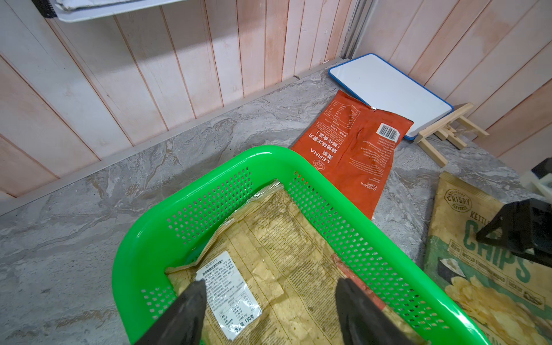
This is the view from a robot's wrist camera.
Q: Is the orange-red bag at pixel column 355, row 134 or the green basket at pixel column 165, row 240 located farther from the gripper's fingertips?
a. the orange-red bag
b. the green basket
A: a
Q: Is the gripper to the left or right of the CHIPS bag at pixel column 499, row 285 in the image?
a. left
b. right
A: a
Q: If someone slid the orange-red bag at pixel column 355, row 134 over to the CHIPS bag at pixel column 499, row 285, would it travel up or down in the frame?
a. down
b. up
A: a
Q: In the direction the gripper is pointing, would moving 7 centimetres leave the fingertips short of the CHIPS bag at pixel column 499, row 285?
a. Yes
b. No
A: a
